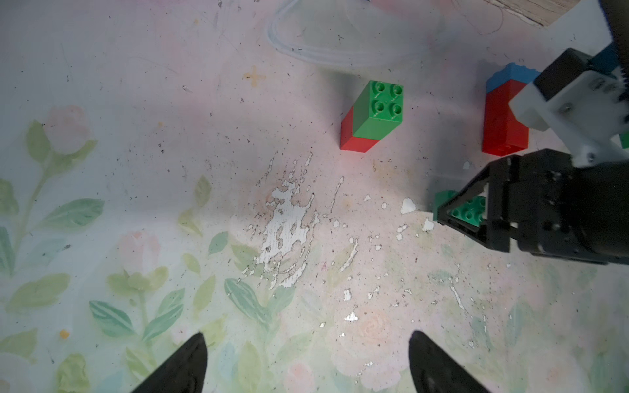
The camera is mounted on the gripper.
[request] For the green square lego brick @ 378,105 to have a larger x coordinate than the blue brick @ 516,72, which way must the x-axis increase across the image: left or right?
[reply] left
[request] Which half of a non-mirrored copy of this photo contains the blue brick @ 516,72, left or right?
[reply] right
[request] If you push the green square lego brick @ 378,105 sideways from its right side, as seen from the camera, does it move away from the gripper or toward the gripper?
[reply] toward the gripper
